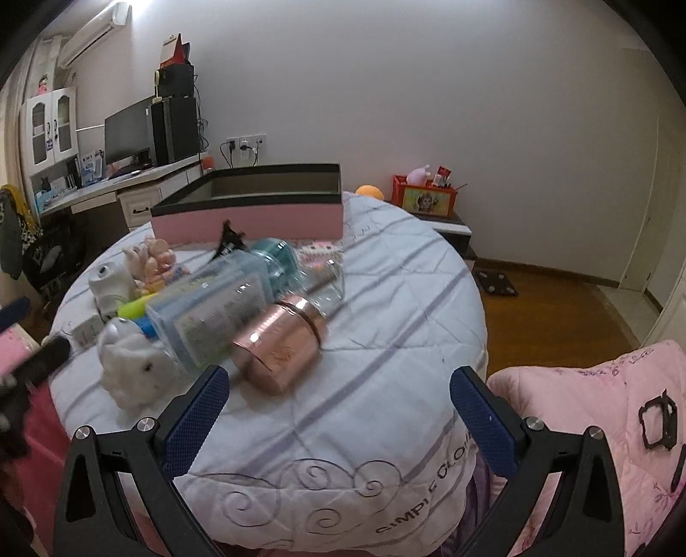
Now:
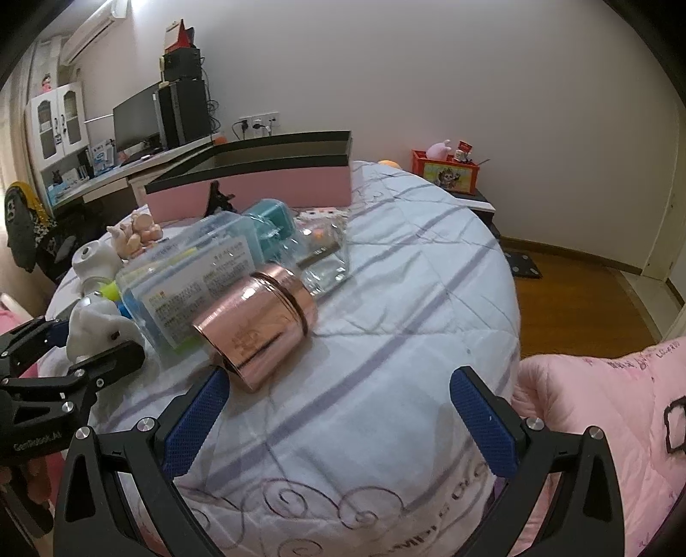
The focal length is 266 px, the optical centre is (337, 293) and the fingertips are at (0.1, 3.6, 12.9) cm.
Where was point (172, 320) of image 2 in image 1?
[198, 341]
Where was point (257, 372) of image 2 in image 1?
[286, 378]
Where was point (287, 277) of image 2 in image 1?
[304, 304]
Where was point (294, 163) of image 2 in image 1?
[292, 199]
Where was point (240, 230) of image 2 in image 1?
[254, 268]
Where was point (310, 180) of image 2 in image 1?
[308, 216]
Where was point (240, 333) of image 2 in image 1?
[276, 348]
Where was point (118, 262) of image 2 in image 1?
[131, 282]
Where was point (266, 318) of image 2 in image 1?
[293, 336]
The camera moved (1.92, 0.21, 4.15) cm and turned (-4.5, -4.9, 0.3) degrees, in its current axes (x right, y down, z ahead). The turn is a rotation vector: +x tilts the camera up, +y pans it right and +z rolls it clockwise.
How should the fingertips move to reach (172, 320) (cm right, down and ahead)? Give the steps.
Same point in image 1: (198, 341)
Lens distortion: too large to triangulate
Estimated depth ≈ 12.5 cm
Right of the camera ≈ -9.1 cm
Down from the camera ≈ 1.5 cm
Offset = (right, down, depth) - fingertips = (-9.1, 1.5, 12.5) - (0.1, 3.6, 12.9) = (-9.2, -2.1, -0.4) cm
Is that point where the fingertips would close? no
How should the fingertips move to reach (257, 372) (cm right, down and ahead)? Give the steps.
Same point in image 1: (286, 378)
Lens distortion: small
With the camera's turn undone = (286, 378) rotated by (4.5, 4.9, -0.3) degrees = (310, 355)
Disparity in x = 310 - 257 = 53 px
Pixels from centre = 310 - 337 = -27 px
Depth = (focal length · move right - pixels from centre · move ahead) / disparity = (266 · 1.92 - (-27) · 4.15) / 53 = (510.72 - (-112.05)) / 53 = 622.77 / 53 = 11.8 cm
Right of the camera ≈ -3.8 cm
Down from the camera ≈ 3.7 cm
Offset = (right, down, depth) - fingertips = (-3.8, 3.7, 11.8) - (0.1, 3.6, 12.9) = (-3.9, 0.1, -1.1) cm
Is that point where the fingertips would close? maybe
